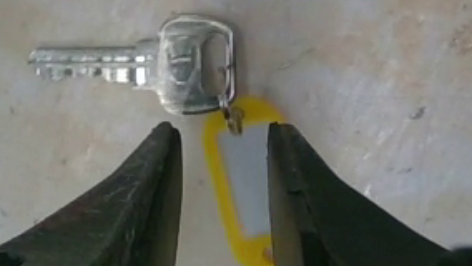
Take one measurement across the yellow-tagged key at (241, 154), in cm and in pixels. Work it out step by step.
Actual size ≈ 4.3 cm
Edge pixels: (235, 256), (245, 97)
Apparent size = sqrt((245 - 235)^2 + (256 - 97)^2) = 159 px
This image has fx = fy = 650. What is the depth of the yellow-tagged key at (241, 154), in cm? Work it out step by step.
Distance from the camera = focal length * actual size / apparent size = 650 * 4.3 / 159 = 17.6 cm
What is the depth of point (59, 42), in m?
0.166
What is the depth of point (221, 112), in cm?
16.7
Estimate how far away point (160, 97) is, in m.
0.167
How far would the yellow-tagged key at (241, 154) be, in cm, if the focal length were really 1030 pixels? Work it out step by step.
Distance from the camera = focal length * actual size / apparent size = 1030 * 4.3 / 159 = 27.9 cm
